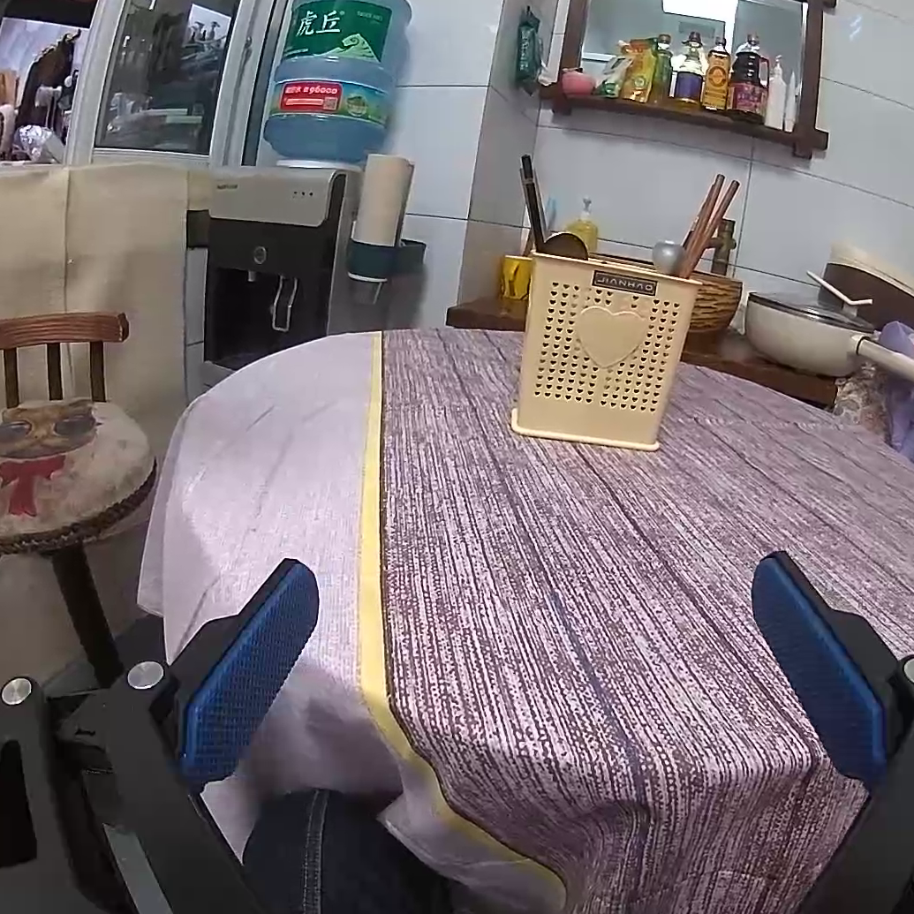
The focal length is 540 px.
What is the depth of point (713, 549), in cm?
32.7
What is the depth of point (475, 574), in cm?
27.0
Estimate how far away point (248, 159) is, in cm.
102.6
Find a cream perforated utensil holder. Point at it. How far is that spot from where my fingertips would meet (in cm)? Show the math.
Where the fingertips would meet: at (534, 546), depth ≈ 13.1 cm
Cream perforated utensil holder: at (605, 361), depth ≈ 44.9 cm
Ahead = object depth - fingertip depth = 44.9 - 13.1 = 31.8 cm
Right of the fingertips ≈ 5.9 cm
Down from the fingertips ≈ -7.1 cm
Straight-line distance = √(ahead² + right² + down²) = √(31.8² + 5.9² + (-7.1)²) = 33.1 cm
